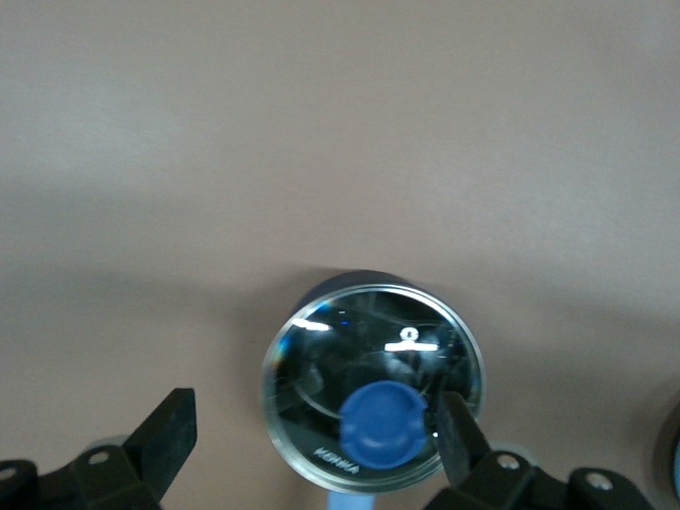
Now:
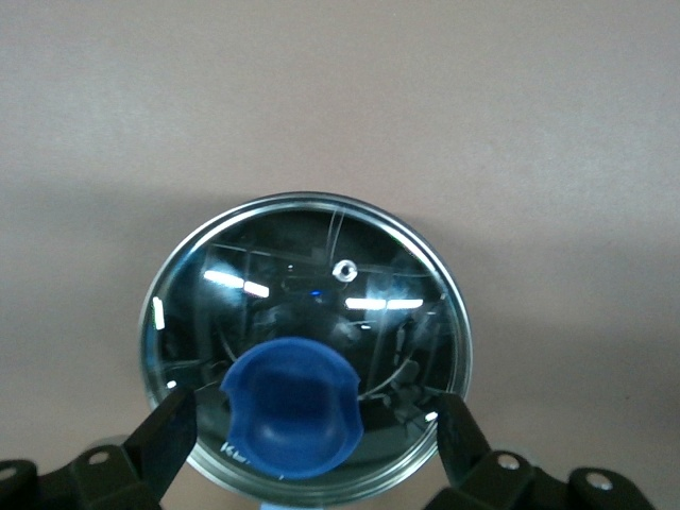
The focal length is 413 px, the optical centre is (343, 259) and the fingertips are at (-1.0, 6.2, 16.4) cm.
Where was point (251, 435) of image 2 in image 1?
[357, 442]
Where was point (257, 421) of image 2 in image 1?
[360, 433]
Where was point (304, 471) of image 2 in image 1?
[389, 464]
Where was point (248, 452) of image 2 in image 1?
[355, 452]
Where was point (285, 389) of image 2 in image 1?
[379, 413]
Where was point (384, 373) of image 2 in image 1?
[433, 400]
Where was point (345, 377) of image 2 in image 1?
[417, 406]
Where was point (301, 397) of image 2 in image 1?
[388, 418]
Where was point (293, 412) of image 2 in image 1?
[382, 427]
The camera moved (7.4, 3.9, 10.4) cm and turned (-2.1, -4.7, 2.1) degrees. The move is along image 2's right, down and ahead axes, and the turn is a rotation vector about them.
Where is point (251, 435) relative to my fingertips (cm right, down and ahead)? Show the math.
Same point in image 1: (357, 442)
Lens distortion: small
With the camera's turn undone = (357, 442) rotated by (2.1, 4.7, -2.1) degrees = (397, 424)
Disparity in x = 397 - 251 = 146 px
Pixels from centre = 397 - 343 = 54 px
Depth = (focal length * move right - pixels from centre * move ahead) / disparity = (413 * 7.4 - 54 * 10.4) / 146 = (3056.2 - 561.6) / 146 = 2494.6 / 146 = 17.1 cm
Right of the camera = (x - centre x) * depth / focal length = (251 - 343) * 17.1 / 413 = -3.8 cm
Down from the camera = (y - centre y) * depth / focal length = (435 - 259) * 17.1 / 413 = 7.3 cm
Offset = (right, down, depth) - fingertips = (-3.8, 7.3, 17.1) - (-1.0, 6.2, 16.4) = (-2.8, 1.1, 0.7) cm
If I closed now, would that point be between the fingertips? maybe
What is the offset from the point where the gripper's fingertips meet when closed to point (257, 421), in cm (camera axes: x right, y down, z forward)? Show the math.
Same point in image 1: (360, 433)
Lens distortion: small
With the camera's turn undone = (360, 433) rotated by (2.1, 4.7, -2.1) degrees = (400, 415)
Disparity in x = 400 - 257 = 143 px
Pixels from centre = 400 - 343 = 57 px
Depth = (focal length * move right - pixels from centre * move ahead) / disparity = (413 * 7.4 - 57 * 10.4) / 143 = (3056.2 - 592.8) / 143 = 2463.4 / 143 = 17.2 cm
Right of the camera = (x - centre x) * depth / focal length = (257 - 343) * 17.2 / 413 = -3.6 cm
Down from the camera = (y - centre y) * depth / focal length = (421 - 259) * 17.2 / 413 = 6.7 cm
Offset = (right, down, depth) - fingertips = (-3.6, 6.7, 17.2) - (-1.0, 6.2, 16.4) = (-2.6, 0.5, 0.8) cm
If I closed now, would that point be between the fingertips? maybe
